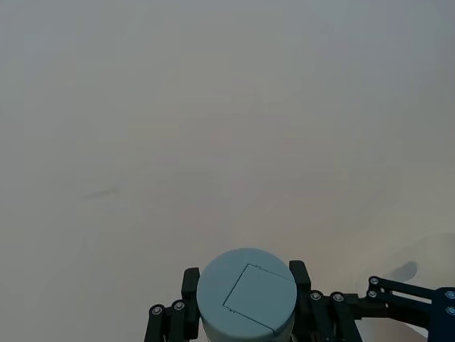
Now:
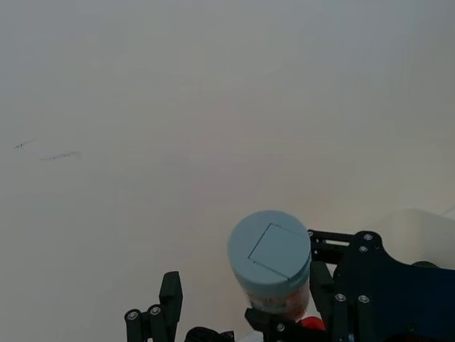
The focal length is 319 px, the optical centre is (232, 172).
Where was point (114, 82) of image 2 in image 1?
[148, 123]
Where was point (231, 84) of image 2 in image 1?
[257, 119]
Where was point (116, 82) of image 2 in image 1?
[150, 124]
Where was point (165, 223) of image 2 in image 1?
[198, 256]
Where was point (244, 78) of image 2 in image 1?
[269, 112]
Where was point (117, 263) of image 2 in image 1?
[152, 296]
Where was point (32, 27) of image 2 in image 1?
[77, 79]
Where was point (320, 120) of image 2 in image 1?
[345, 148]
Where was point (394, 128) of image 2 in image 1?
[421, 152]
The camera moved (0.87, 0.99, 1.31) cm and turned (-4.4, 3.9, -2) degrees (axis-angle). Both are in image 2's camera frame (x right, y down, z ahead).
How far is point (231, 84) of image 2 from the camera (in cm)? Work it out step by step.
In image 1: (257, 119)
Lens distortion: small
With the camera's turn undone = (257, 119) rotated by (4.4, -3.9, 2) degrees = (238, 94)
Disparity in y = 94 - 84 = 10 px
Pixels from centre = 94 - 172 = -78 px
Depth = (focal length * move down - pixels from centre * move ahead) / disparity = (319 * 0.99 - (-78) * 1.31) / 10 = (315.81 - (-102.18)) / 10 = 417.99 / 10 = 41.8 cm
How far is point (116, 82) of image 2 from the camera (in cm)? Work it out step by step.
In image 1: (150, 124)
Lens distortion: small
With the camera's turn undone = (150, 124) rotated by (4.4, -3.9, 2) degrees = (127, 94)
Disparity in y = 94 - 82 = 12 px
Pixels from centre = 94 - 172 = -78 px
Depth = (focal length * move down - pixels from centre * move ahead) / disparity = (319 * 0.99 - (-78) * 1.31) / 12 = (315.81 - (-102.18)) / 12 = 417.99 / 12 = 34.8 cm
